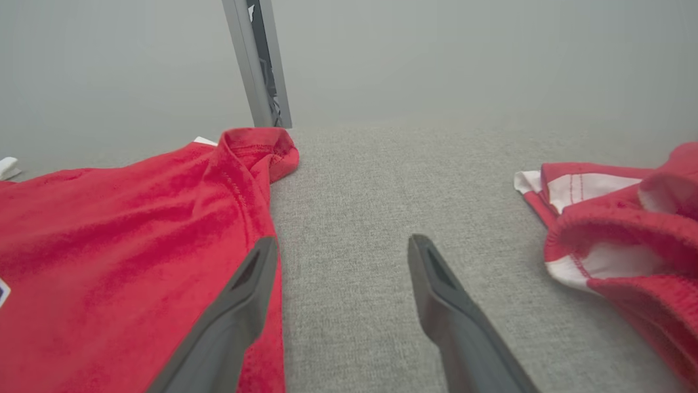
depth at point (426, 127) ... 304 mm
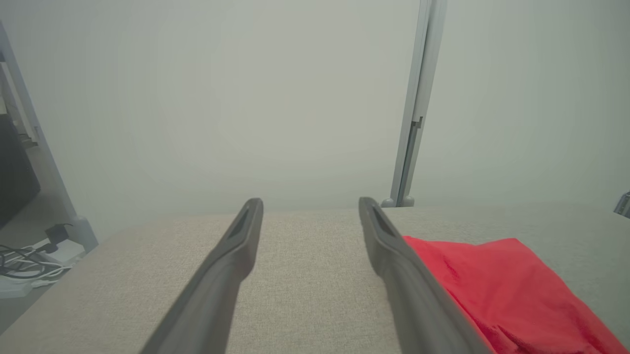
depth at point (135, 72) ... 572 mm
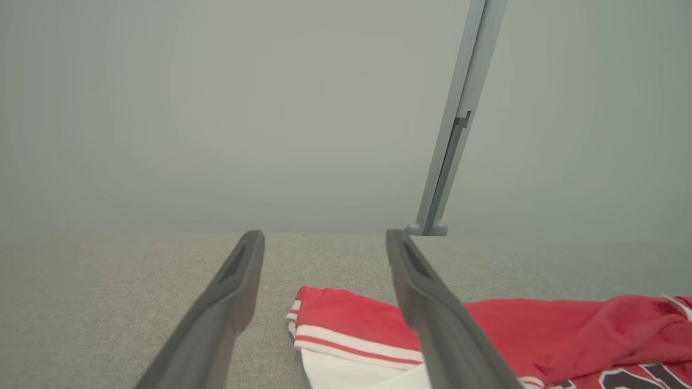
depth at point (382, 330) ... 225 mm
